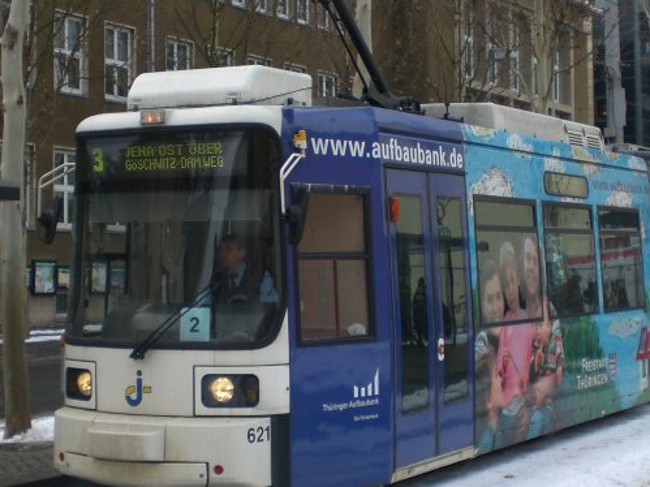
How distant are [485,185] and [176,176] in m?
3.27

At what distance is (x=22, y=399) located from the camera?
44.1ft

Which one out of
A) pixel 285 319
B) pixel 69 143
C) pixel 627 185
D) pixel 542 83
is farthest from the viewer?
pixel 69 143

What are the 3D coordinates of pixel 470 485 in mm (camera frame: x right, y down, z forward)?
(1163, 1925, 10674)

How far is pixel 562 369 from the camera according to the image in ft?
41.7

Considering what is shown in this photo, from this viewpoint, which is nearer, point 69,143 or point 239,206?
point 239,206

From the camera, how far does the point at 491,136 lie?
460 inches

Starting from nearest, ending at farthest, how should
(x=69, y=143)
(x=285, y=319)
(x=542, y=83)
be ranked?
(x=285, y=319)
(x=542, y=83)
(x=69, y=143)

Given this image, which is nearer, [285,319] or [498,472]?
[285,319]

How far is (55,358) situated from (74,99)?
468 inches

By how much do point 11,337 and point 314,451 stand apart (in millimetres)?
4970

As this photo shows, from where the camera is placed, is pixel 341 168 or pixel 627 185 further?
pixel 627 185

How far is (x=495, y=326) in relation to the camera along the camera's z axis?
37.0 ft

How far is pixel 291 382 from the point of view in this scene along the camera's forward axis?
8891mm

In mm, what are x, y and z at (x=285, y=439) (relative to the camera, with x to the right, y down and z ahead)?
(-259, 1300, 8879)

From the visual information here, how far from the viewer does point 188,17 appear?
36.8 meters

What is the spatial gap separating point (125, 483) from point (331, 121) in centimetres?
287

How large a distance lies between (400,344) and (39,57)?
14.0m

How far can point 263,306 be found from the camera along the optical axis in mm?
8893

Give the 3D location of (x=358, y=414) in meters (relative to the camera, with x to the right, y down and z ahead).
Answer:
(0.24, 1.21, 9.44)

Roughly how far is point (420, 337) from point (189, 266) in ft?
6.70

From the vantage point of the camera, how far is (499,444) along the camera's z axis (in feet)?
37.5

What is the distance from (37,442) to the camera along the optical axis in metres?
13.2
